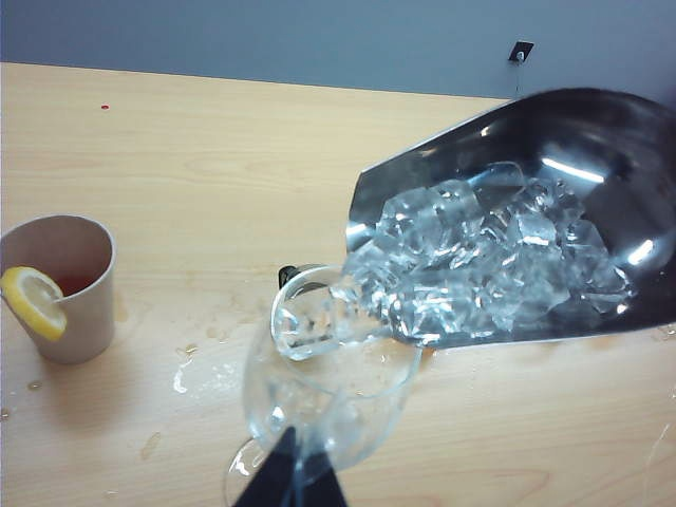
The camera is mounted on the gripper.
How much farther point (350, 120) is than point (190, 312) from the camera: 26.7 cm.
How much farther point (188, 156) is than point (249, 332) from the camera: 13.3 cm.
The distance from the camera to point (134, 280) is 42.4 cm.
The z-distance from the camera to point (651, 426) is 45.2 cm.
